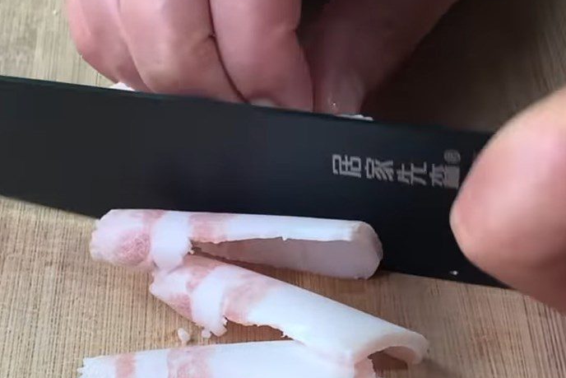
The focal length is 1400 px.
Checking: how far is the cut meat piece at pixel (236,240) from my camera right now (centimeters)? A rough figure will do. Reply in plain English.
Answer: The cut meat piece at pixel (236,240) is at a depth of 31cm.
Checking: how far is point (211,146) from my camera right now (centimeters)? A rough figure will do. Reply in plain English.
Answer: Point (211,146) is at a depth of 30cm.
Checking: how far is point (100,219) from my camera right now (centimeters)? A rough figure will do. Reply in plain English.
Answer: Point (100,219) is at a depth of 32cm.
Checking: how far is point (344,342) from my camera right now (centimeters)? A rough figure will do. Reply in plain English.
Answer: Point (344,342) is at a depth of 28cm.
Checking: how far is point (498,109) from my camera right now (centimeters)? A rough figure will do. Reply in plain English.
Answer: Point (498,109) is at a depth of 34cm.
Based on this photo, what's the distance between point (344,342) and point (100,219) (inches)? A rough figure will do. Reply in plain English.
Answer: As the crow flies, point (344,342) to point (100,219) is 3in.
